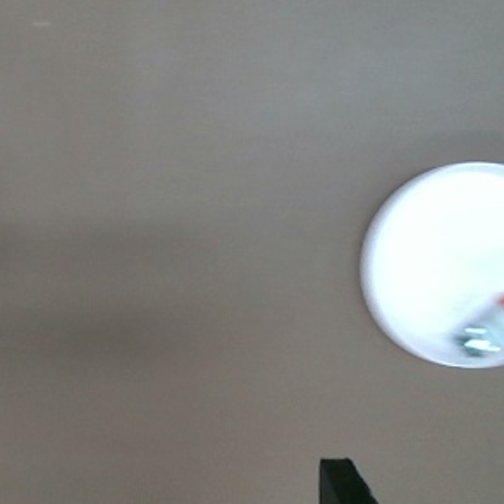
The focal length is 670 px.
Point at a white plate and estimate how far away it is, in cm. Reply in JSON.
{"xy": [470, 233], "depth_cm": 59.5}
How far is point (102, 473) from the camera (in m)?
0.667
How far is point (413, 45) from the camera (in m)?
0.584
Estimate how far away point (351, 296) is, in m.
0.619
